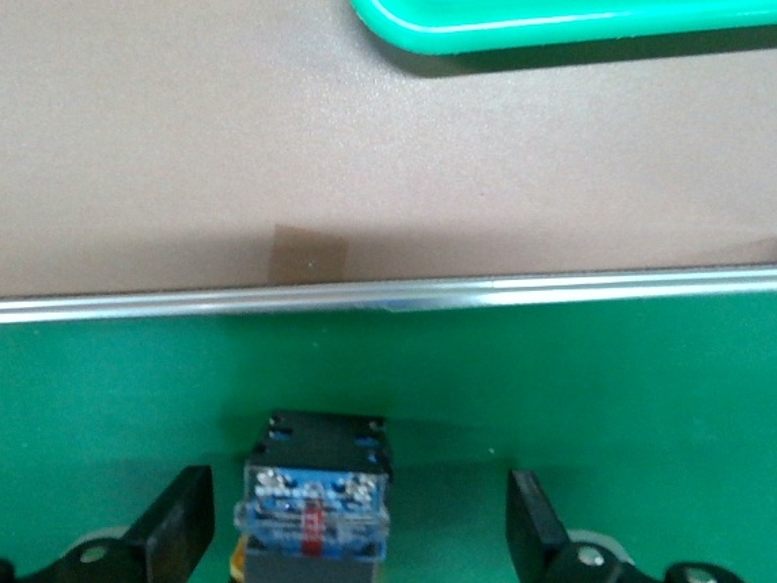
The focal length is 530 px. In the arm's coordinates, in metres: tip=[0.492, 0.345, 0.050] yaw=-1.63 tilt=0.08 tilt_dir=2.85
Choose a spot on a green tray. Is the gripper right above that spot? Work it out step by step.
Green tray: pixel (428, 8)
Spot straight below the gripper: (365, 484)
Gap right in the picture: about 0.021 m
Gap up in the picture: about 0.150 m
Picture right, in the arm's axes = (cos(yaw), sin(yaw)) = (cos(-1.63), sin(-1.63)) = (-0.059, -0.998)
Picture up, in the arm's axes = (-sin(yaw), cos(yaw)) = (0.998, -0.059)
Move = gap right * picture right + gap up * picture up = 0.021 * (-0.059, -0.998) + 0.150 * (0.998, -0.059) = (0.148, -0.030) m
Target = tip + move = (0.492, 0.345) + (0.148, -0.030) = (0.640, 0.315) m
Distance to move = sqrt(0.148^2 + (-0.030)^2) = 0.151 m
Lined up (within 0.02 m)? 0.151 >= 0.02, so no
